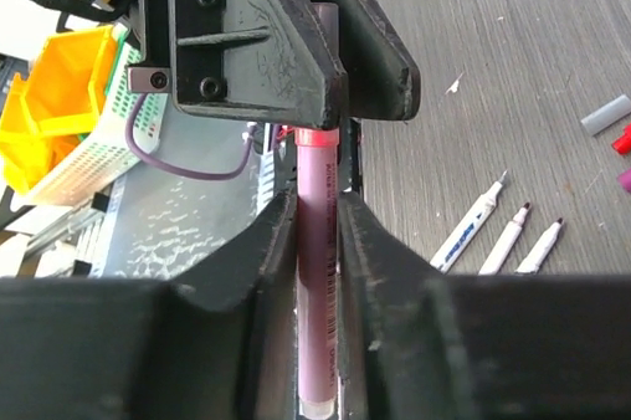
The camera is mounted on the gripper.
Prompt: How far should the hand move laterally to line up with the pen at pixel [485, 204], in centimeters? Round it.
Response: right: 11 cm

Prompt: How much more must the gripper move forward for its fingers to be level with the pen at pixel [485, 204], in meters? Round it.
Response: 0.10 m

